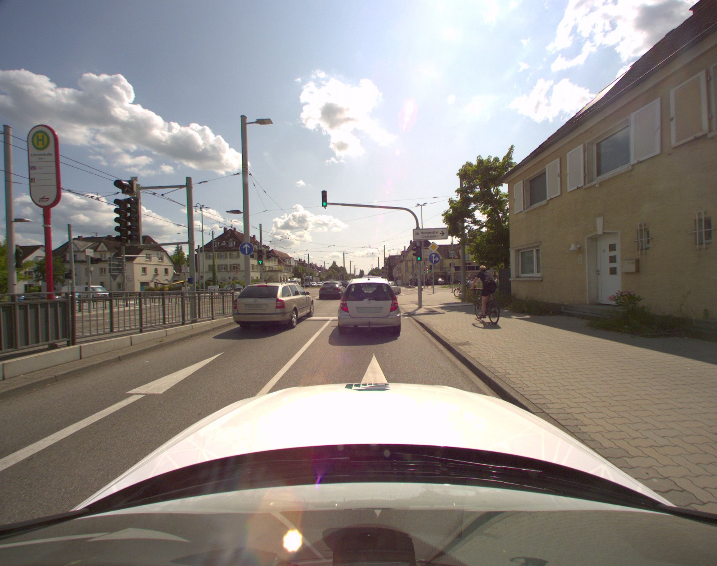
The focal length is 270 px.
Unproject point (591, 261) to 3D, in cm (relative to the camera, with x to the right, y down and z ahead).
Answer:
(733, -64, 861)

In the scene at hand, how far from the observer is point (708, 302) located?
18.6 feet

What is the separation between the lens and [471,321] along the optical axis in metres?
8.36

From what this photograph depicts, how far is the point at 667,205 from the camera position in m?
6.37

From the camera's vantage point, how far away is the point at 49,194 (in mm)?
4641

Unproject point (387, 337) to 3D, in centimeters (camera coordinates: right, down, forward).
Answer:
(61, 142, 688)

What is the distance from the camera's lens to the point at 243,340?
6958 mm

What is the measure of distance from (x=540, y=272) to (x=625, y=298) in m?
5.03

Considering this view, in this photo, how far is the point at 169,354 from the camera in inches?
220

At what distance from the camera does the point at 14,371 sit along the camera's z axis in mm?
3936

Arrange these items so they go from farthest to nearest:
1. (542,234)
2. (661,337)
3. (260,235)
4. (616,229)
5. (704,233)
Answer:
1. (260,235)
2. (542,234)
3. (616,229)
4. (704,233)
5. (661,337)

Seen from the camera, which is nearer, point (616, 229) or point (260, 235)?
point (616, 229)

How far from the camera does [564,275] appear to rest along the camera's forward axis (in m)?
9.60

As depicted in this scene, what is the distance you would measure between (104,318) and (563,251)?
13181 mm

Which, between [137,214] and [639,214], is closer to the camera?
[639,214]

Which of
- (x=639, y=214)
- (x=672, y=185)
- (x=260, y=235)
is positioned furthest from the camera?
(x=260, y=235)

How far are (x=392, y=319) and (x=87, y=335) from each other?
6.27 meters

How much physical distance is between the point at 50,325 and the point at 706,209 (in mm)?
12723

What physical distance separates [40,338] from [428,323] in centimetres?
835

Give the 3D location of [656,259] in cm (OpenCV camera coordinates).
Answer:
(725, -54, 664)

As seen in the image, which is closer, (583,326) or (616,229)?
(583,326)

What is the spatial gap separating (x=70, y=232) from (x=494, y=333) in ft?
123

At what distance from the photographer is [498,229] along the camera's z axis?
15.5 metres
